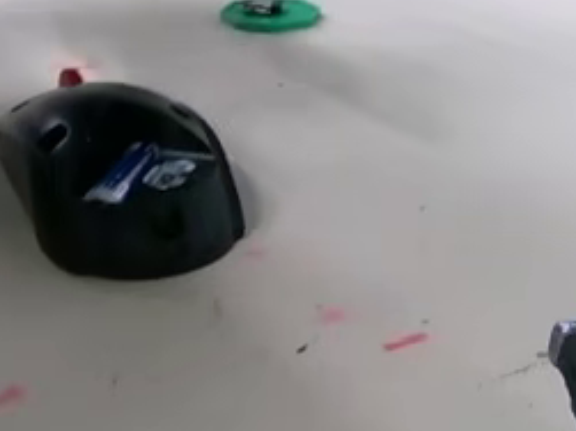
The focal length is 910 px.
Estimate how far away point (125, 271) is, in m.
0.252
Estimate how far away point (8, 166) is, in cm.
28.9
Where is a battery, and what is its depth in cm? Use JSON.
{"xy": [125, 182], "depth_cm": 24.8}
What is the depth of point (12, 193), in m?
0.312
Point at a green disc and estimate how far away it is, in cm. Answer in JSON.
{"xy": [274, 14], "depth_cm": 45.4}
